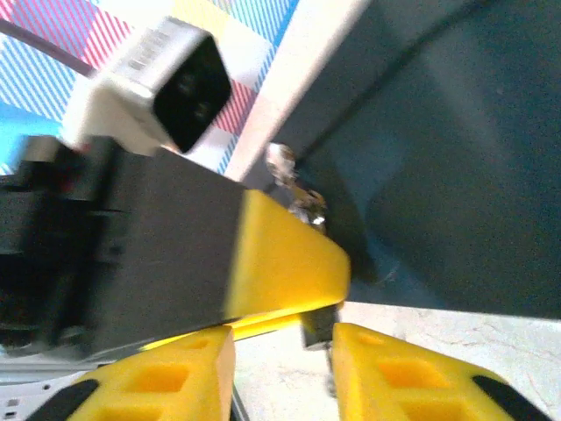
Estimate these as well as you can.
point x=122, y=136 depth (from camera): 5.4 in
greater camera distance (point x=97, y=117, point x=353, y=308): point x=353, y=308
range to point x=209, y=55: 5.6 in
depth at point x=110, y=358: 3.8 in
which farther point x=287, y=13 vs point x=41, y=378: point x=287, y=13
